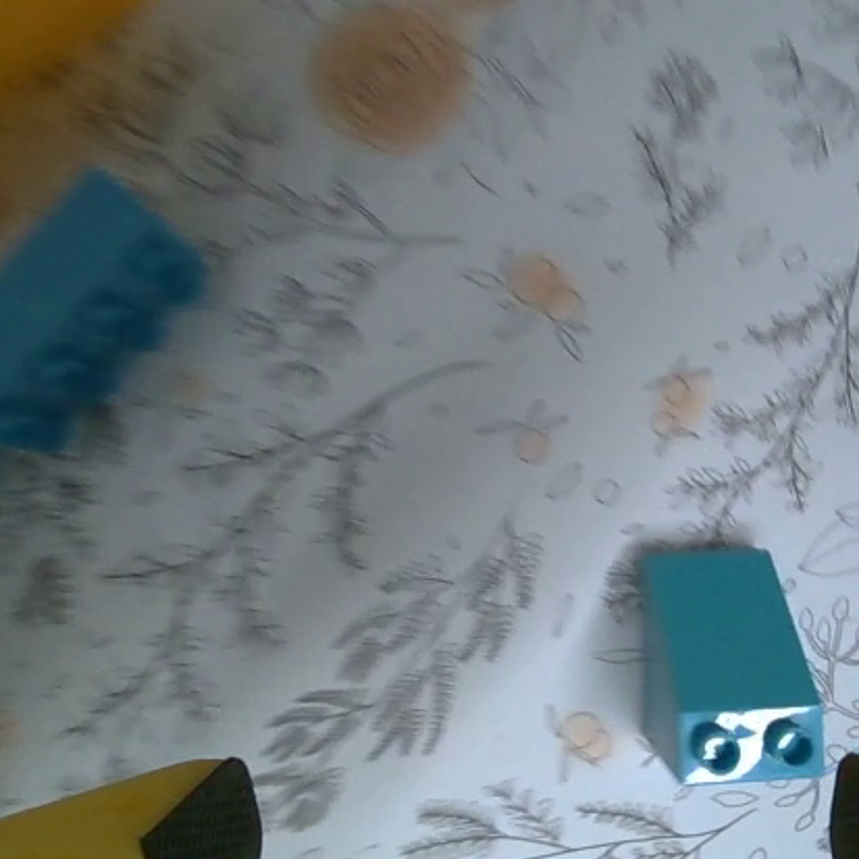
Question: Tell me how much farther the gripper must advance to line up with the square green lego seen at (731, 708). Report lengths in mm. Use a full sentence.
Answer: In the pointing direction, the distance still to close between the jaws and the square green lego seen at (731, 708) is 64 mm.

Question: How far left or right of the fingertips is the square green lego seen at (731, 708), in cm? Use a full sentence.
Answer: The lateral move that lines the hand up with the square green lego seen at (731, 708) is 4.1 cm right.

